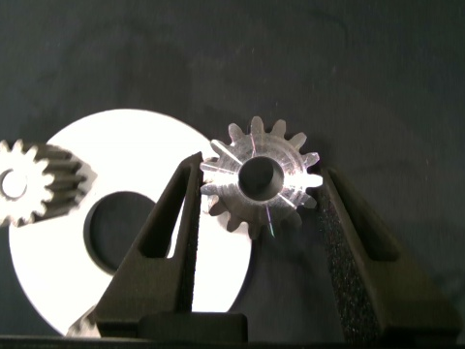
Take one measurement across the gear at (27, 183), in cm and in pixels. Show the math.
Actual span ≈ 3.9 cm
Opposite edges: (18, 140), (35, 221)
Apparent span = √((35 - 18)² + (221 - 140)²) = 83 px
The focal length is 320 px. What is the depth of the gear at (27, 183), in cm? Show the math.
Depth = focal length × actual span / apparent span = 320 × 3.9 / 83 = 15.0 cm
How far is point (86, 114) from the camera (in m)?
0.183
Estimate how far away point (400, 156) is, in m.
0.175
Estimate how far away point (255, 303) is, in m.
0.182
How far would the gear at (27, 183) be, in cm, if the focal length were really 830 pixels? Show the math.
Depth = focal length × actual span / apparent span = 830 × 3.9 / 83 = 39.0 cm
